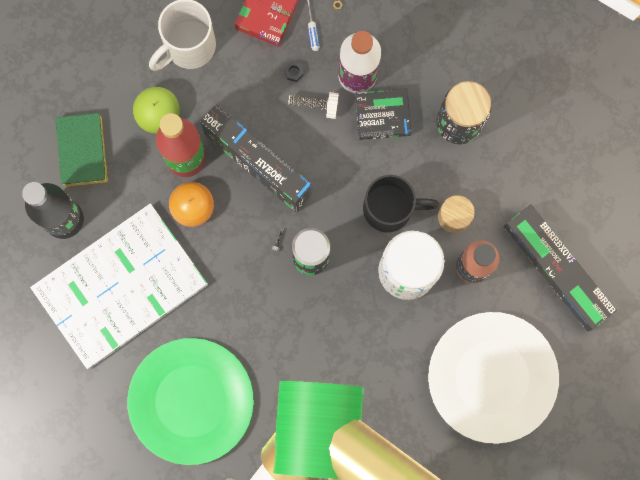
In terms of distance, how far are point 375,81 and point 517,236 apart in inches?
12.48

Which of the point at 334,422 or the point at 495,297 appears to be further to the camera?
the point at 495,297

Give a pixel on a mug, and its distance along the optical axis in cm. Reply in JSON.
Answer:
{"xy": [184, 34], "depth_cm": 212.7}

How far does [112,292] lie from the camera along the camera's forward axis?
2056 mm

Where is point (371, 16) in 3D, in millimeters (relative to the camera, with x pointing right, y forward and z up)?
(78, 2137, 339)

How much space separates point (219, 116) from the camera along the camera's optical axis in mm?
2017

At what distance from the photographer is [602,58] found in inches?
83.92

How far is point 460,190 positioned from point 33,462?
0.743 meters

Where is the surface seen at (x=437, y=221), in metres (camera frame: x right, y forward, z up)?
(0.175, 2.096, 0.028)

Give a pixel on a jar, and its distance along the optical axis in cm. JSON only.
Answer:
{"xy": [411, 265], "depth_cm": 194.0}

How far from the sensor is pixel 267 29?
2104 millimetres

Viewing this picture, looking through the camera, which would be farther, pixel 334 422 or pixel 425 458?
pixel 425 458

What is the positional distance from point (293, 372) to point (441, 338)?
222 millimetres

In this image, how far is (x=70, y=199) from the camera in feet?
6.529

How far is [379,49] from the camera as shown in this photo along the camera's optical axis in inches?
78.42

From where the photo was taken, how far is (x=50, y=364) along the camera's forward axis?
2.063m

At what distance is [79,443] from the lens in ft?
6.720

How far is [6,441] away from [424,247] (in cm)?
67.1

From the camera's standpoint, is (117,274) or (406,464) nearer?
(406,464)
